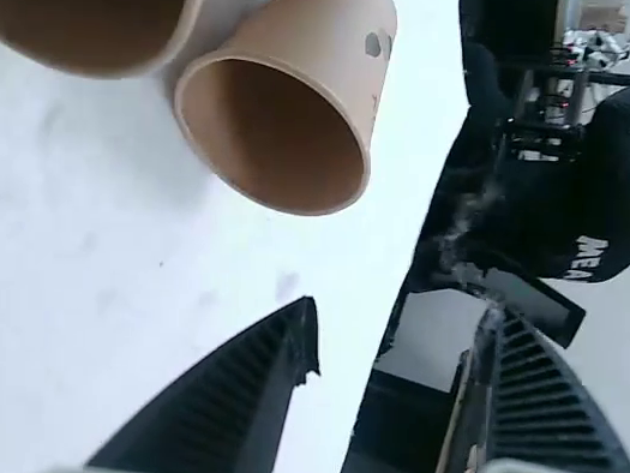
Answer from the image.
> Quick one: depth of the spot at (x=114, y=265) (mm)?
about 218 mm
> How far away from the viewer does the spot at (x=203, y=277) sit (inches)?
about 10.7 in
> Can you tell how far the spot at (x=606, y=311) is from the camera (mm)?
about 2063 mm
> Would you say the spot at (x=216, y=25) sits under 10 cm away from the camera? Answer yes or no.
no
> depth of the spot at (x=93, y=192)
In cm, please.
about 20.2 cm
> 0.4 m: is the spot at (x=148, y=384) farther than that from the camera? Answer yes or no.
no
